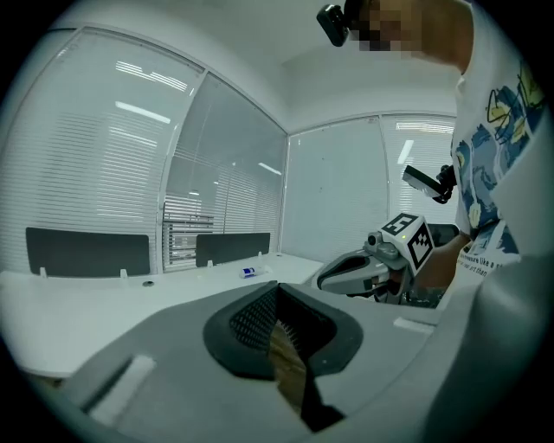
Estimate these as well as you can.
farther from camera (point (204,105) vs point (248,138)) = point (248,138)
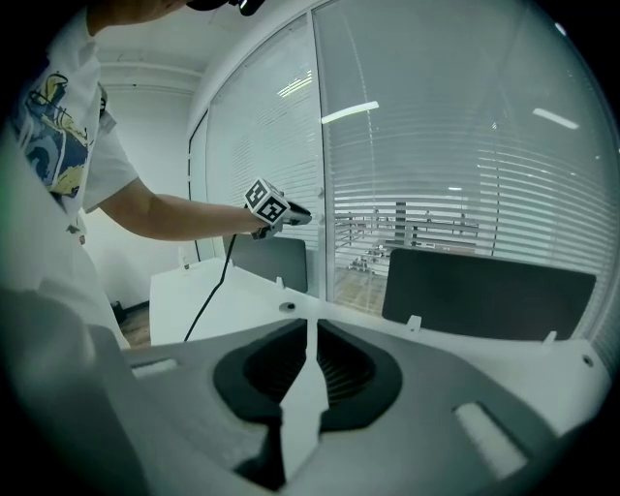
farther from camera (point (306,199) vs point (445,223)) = point (306,199)
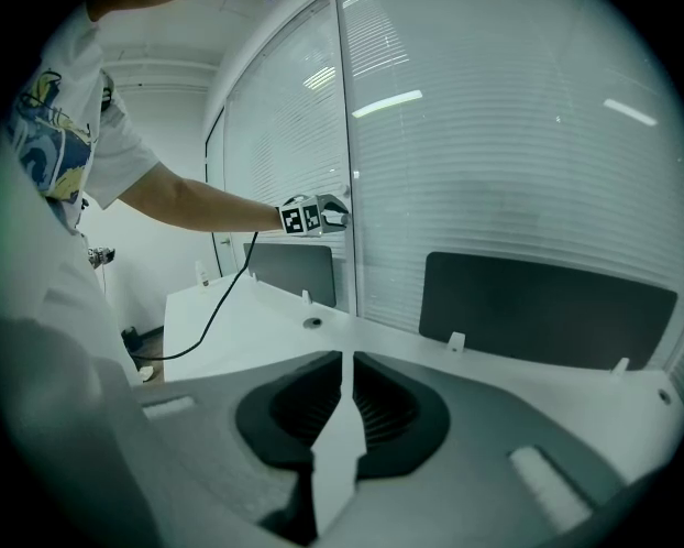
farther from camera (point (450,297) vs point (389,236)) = point (389,236)
